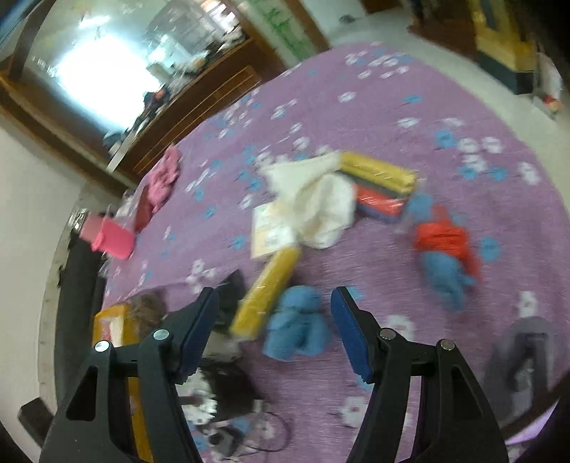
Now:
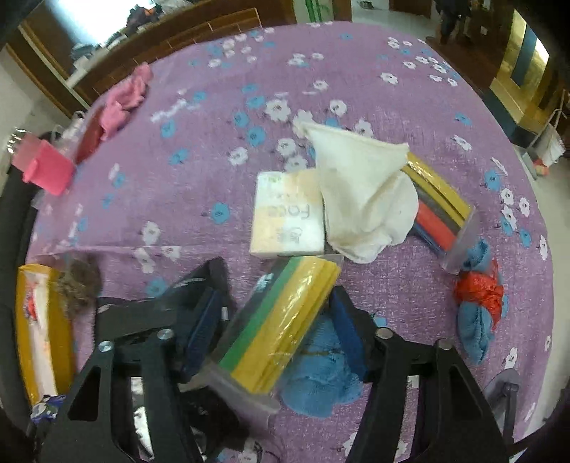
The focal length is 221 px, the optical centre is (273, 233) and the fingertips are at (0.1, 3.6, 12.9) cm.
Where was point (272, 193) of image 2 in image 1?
[261, 218]
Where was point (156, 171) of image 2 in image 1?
[195, 226]
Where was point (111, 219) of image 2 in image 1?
[169, 265]
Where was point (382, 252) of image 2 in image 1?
[342, 236]
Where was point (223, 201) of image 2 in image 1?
[239, 234]
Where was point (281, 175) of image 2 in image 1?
[267, 205]
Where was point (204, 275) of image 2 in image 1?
[228, 280]
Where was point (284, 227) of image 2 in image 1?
[268, 236]
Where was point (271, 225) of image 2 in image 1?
[261, 238]
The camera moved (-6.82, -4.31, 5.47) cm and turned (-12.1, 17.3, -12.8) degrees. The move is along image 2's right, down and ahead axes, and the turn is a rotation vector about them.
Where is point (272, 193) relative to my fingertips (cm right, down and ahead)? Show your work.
In image 1: (261, 218)
Lens distortion: small
Corrected for the turn = (261, 218) rotated by (12.1, -17.3, 12.8) degrees = (199, 157)
Shift in x = 199 - 272 = -73 px
Pixels from centre = 199 - 273 = -74 px
Depth = (focal length * move right - pixels from centre * move ahead) / shift = (221 * (-6.82) - (-74) * 5.47) / (-73) = (-1507.22 - (-404.78)) / (-73) = -1102.44 / (-73) = 15.1 cm
Right of the camera = (x - centre x) * depth / focal length = (272 - 273) * 15.1 / 221 = -0.1 cm
Down from the camera = (y - centre y) * depth / focal length = (193 - 233) * 15.1 / 221 = -2.7 cm
Offset = (right, down, depth) - fingertips = (-0.1, -2.7, 15.1) - (0.1, 3.6, 12.9) = (-0.2, -6.3, 2.2) cm
If I closed now, would that point be between the fingertips? no
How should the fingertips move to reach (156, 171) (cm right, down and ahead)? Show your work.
In image 1: (195, 226)
Lens distortion: too large to triangulate
Depth by eye ~ 21.1 cm
Right of the camera ~ -12.9 cm
Down from the camera ~ -6.9 cm
Offset = (right, down, depth) - fingertips = (-12.9, -6.9, 21.1) - (0.1, 3.6, 12.9) = (-13.0, -10.5, 8.2) cm
If I closed now, would that point be between the fingertips? no
